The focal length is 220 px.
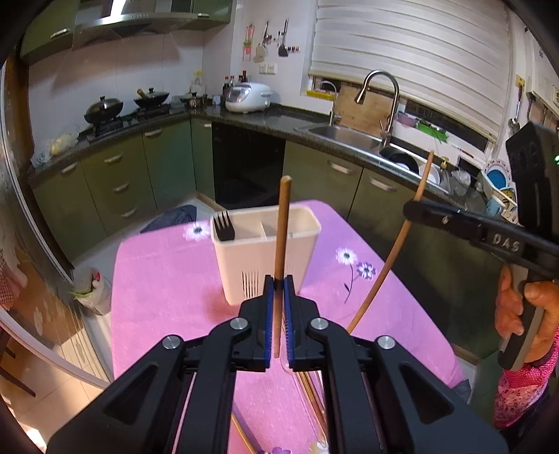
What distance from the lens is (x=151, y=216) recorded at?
5.048 ft

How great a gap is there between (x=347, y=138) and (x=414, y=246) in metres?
0.62

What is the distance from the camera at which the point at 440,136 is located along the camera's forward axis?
0.92 m

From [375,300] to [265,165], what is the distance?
0.95 metres

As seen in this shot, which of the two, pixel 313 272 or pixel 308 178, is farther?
pixel 308 178

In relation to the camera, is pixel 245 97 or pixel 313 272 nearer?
pixel 313 272

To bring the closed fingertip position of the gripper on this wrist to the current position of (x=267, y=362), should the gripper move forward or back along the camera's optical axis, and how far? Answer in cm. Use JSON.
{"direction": "back", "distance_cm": 6.3}

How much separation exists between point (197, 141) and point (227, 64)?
0.82 metres

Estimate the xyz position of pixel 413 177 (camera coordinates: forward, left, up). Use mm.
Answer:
(717, -543, 209)

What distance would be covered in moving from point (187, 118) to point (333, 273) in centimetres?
151.9

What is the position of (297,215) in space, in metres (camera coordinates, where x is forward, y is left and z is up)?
(0.324, -0.030, 0.021)

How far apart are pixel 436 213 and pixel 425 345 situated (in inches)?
13.00

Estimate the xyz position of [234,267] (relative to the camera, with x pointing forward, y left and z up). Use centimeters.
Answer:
(28.2, 5.8, -5.1)

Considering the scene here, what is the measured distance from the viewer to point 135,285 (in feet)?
1.15

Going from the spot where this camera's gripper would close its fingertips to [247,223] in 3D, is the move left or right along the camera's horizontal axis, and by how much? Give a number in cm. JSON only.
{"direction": "left", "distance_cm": 4.4}

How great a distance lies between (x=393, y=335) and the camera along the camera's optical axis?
32.0 cm

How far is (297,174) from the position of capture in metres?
1.05

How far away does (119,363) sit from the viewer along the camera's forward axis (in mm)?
227

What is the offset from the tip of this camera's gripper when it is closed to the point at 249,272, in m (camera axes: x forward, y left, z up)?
(0.167, 0.039, -0.025)

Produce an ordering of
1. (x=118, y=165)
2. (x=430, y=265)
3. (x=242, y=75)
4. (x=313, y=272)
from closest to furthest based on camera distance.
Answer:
(x=313, y=272) → (x=430, y=265) → (x=118, y=165) → (x=242, y=75)

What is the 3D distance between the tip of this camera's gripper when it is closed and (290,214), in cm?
20.1

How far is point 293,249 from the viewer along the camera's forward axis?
286 millimetres

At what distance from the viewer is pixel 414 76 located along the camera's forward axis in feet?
2.82

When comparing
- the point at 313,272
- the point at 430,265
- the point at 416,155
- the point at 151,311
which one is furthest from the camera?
the point at 416,155

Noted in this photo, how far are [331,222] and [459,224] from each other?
0.45m

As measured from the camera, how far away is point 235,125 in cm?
112.9
